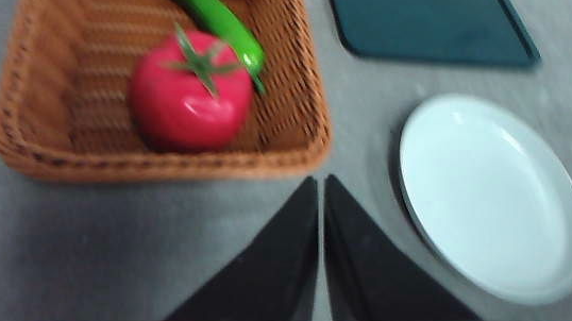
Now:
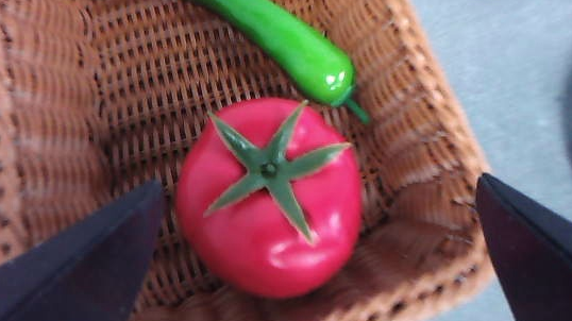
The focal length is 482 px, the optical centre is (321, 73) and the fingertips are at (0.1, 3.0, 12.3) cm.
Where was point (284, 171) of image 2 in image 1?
[209, 67]
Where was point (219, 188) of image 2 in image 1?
[167, 64]
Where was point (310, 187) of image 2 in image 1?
[222, 82]
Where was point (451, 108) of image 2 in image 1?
[318, 85]
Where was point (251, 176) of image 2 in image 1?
[188, 63]
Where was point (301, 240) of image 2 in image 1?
[209, 100]
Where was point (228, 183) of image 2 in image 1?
[173, 61]
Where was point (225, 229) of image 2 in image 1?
[164, 84]
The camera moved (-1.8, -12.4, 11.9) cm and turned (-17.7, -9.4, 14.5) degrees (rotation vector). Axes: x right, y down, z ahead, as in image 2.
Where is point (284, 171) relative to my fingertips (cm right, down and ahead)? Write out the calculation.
In image 1: (209, 67)
Lens distortion: small
With the camera's turn undone = (209, 67) rotated by (17.7, 9.4, -14.5) degrees = (270, -64)
Shift in y = -64 - 171 = -235 px
Pixels from centre = -64 - 73 = -137 px
Depth = (focal length · move down - pixels from centre · move ahead) / shift = (482 · (-12.4) - (-137) · 11.9) / (-235) = (-5976.8 - (-1630.3)) / (-235) = -4346.5 / (-235) = 18.5 cm
Right of the camera = (x - centre x) · depth / focal length = (284 - 321) · 18.5 / 482 = -1.4 cm
Down from the camera = (y - centre y) · depth / focal length = (171 - 73) · 18.5 / 482 = 3.8 cm
Offset = (right, down, depth) - fingertips = (-1.4, 3.8, 18.5) - (0.1, 3.0, 12.3) = (-1.5, 0.8, 6.2) cm
Between the fingers? no
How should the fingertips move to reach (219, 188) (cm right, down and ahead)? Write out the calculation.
In image 1: (167, 64)
Lens distortion: small
With the camera's turn undone = (167, 64) rotated by (17.7, 9.4, -14.5) degrees = (229, -56)
Shift in y = -56 - 188 = -244 px
Pixels from centre = -56 - 73 = -129 px
Depth = (focal length · move down - pixels from centre · move ahead) / shift = (482 · (-12.4) - (-129) · 11.9) / (-244) = (-5976.8 - (-1535.1)) / (-244) = -4441.7 / (-244) = 18.2 cm
Right of the camera = (x - centre x) · depth / focal length = (219 - 321) · 18.2 / 482 = -3.9 cm
Down from the camera = (y - centre y) · depth / focal length = (188 - 73) · 18.2 / 482 = 4.3 cm
Offset = (right, down, depth) - fingertips = (-3.9, 4.3, 18.2) - (0.1, 3.0, 12.3) = (-4.0, 1.3, 5.9) cm
Between the fingers? no
